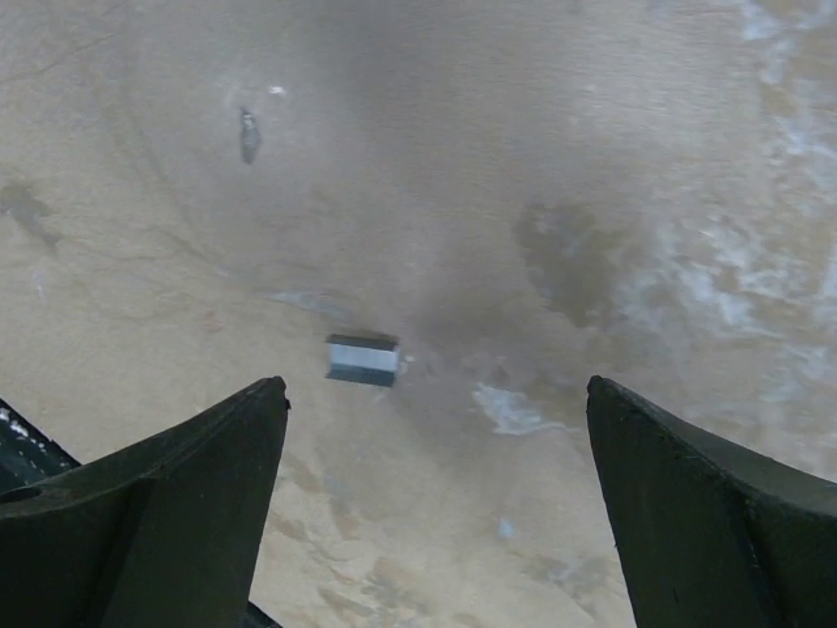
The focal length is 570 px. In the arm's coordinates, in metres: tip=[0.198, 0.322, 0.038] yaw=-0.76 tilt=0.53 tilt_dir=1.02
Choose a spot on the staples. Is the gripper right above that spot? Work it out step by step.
Staples: pixel (362, 360)
Where the gripper would land: (444, 376)
Gap right in the image ≈ -0.025 m
Gap up in the image ≈ 0.005 m
Image right, in the arm's axes = (cos(yaw), sin(yaw)) = (cos(-0.76), sin(-0.76)) = (0.725, -0.689)
Image up, in the arm's axes = (-sin(yaw), cos(yaw)) = (0.689, 0.725)
Move = gap right × image right + gap up × image up = -0.025 × (0.725, -0.689) + 0.005 × (0.689, 0.725) = (-0.015, 0.021) m
New position = tip + move = (0.198, 0.322) + (-0.015, 0.021) = (0.183, 0.343) m
Distance to move = √((-0.015)² + 0.021²) = 0.026 m
Lined up (within 0.02 m)? 0.026 ≥ 0.02, so no
